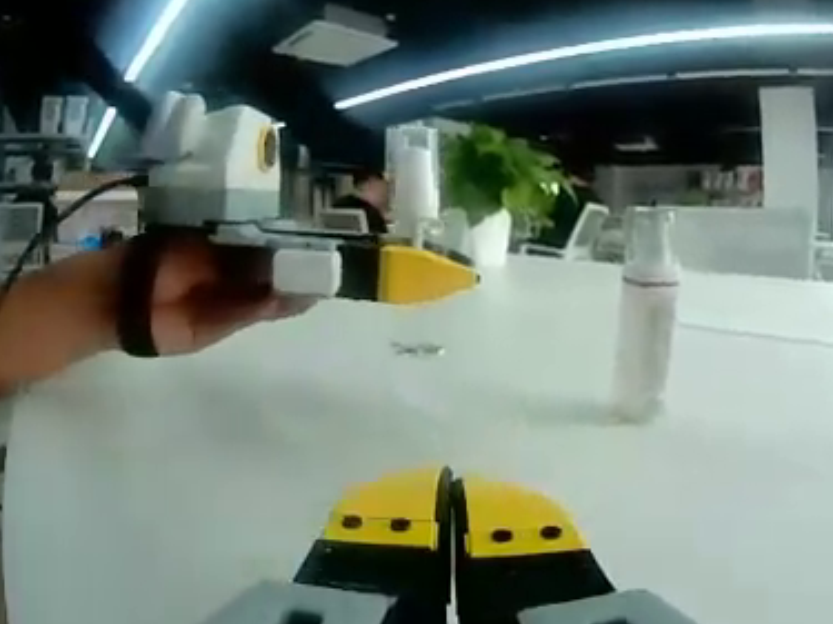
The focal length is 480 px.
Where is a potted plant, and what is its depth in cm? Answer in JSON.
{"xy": [500, 178], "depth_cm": 95.2}
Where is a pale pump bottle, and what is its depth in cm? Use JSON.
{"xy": [649, 276], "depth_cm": 24.4}
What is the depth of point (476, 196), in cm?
96.9
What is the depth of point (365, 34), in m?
3.78
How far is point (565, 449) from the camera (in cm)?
22.1
